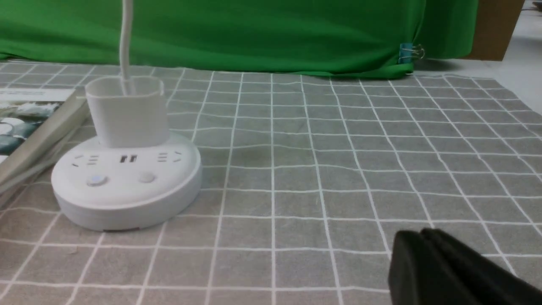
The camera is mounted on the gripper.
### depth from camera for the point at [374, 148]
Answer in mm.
475 millimeters

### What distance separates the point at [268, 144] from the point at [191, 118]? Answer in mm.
118 millimeters

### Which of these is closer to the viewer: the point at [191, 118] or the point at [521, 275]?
the point at [521, 275]

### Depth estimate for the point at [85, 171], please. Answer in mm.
354 millimeters

